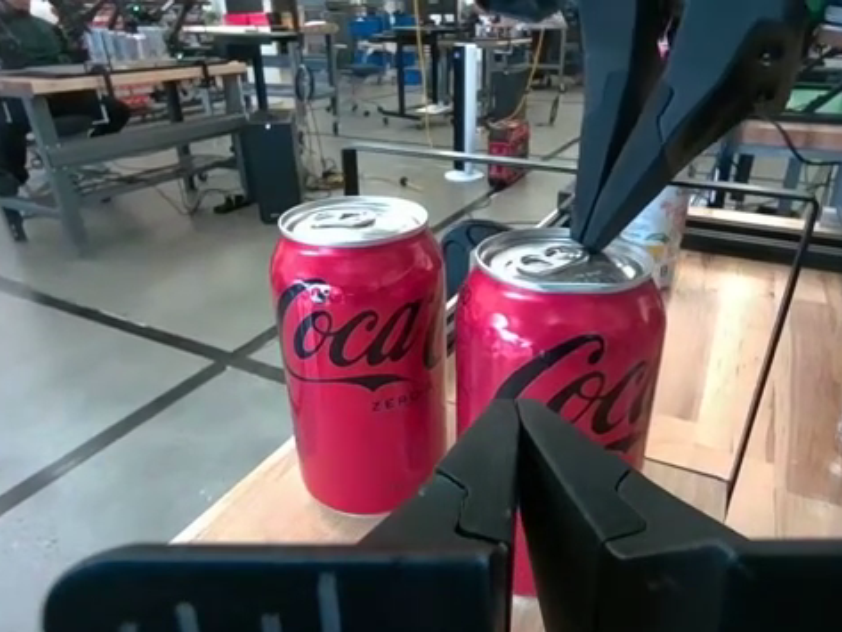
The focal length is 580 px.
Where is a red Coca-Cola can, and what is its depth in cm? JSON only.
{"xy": [356, 260], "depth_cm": 19.1}
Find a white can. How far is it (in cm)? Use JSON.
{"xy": [657, 228], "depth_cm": 52.6}
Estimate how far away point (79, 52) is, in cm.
294.8
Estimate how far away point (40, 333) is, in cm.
225.9
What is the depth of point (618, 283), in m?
0.157
